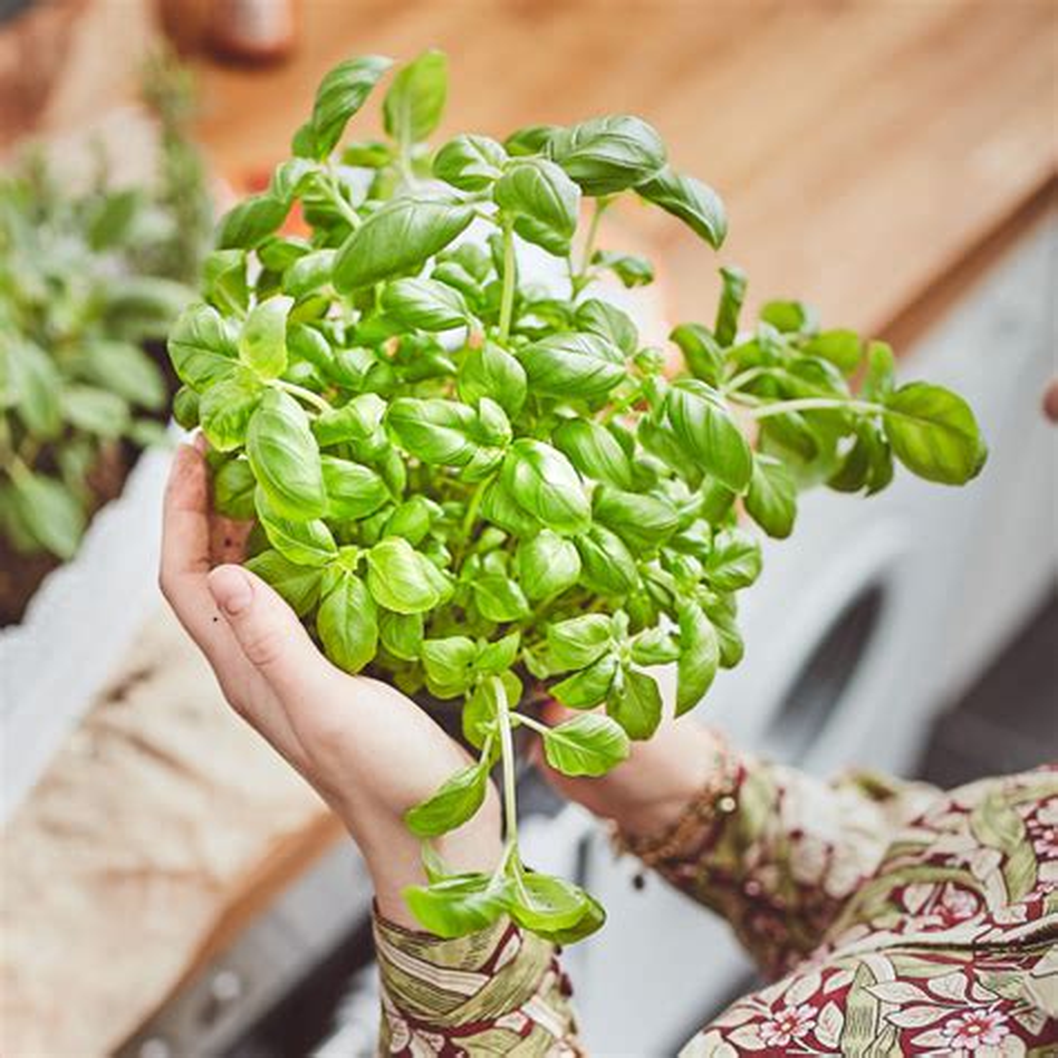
A string stretched from the basil plant at pixel 512,440 to the beaded bracelet at pixel 690,815 would measure 28 cm.
The depth at the beaded bracelet at pixel 690,815 is 111 cm.
Depth comparison of the basil plant at pixel 512,440 and the surface at 257,907: the farther is the surface at 257,907.
The surface at 648,177 lies at roughly 87 cm from the camera.
The distance between the lens and the surface at 302,347 is 91 cm.
The z-distance from the camera to the surface at 619,717 is 91 cm.
